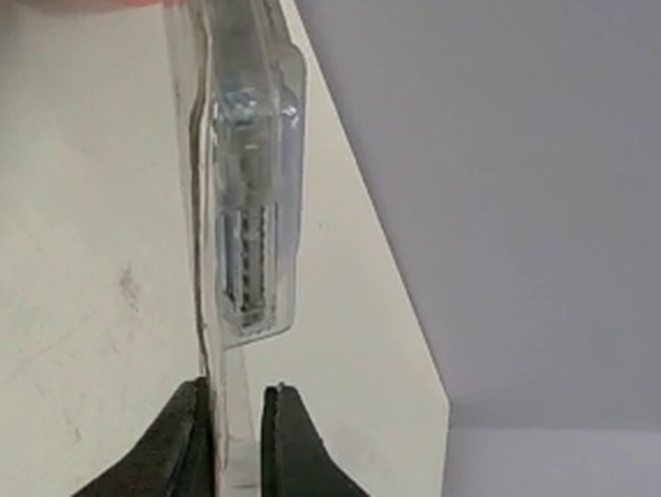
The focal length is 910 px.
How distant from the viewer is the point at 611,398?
3.010 ft

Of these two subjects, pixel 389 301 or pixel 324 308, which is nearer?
pixel 324 308

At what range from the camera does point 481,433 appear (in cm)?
101.9

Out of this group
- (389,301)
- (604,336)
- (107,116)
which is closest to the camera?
(107,116)

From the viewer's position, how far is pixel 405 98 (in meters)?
0.63

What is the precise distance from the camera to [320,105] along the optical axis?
0.61 m

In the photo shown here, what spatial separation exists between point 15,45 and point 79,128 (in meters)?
0.04

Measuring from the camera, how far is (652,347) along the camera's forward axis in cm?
82.9

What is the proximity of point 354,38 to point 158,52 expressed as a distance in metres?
0.22

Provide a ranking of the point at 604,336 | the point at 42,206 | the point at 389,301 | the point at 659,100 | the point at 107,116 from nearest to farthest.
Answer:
the point at 42,206 < the point at 107,116 < the point at 659,100 < the point at 389,301 < the point at 604,336

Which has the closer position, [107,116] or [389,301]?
[107,116]

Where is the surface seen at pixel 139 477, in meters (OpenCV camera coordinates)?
(-0.021, 0.025, 0.099)

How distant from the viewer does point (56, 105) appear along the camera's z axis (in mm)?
325

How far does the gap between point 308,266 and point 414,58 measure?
0.15 meters

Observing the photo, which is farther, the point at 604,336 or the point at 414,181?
the point at 604,336

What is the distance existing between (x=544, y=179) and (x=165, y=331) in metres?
0.37

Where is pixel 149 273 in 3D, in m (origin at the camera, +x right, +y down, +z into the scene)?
(-0.077, 0.011, 0.383)

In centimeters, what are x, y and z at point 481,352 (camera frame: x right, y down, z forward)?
(14.6, 10.2, 89.2)

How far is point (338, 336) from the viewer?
0.62 meters

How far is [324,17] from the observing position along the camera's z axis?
23.14 inches

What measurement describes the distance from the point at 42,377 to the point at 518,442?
30.54 inches

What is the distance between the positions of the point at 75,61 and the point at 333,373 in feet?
1.08

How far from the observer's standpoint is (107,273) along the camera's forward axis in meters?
0.35
